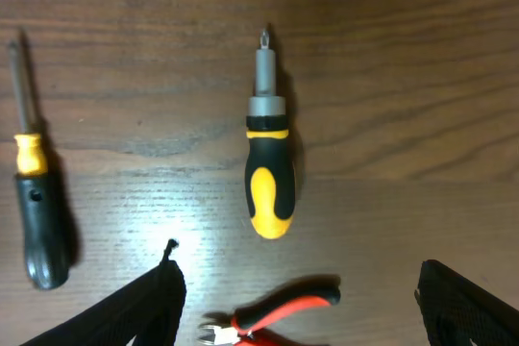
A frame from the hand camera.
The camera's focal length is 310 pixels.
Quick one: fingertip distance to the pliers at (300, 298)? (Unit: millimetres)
Approximately 143 millimetres.
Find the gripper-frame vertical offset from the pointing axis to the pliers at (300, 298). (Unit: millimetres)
Move 107 millimetres down.
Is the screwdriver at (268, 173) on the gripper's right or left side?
The answer is left.
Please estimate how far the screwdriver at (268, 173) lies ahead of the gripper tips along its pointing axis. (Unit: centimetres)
That'd be 8.8 centimetres.
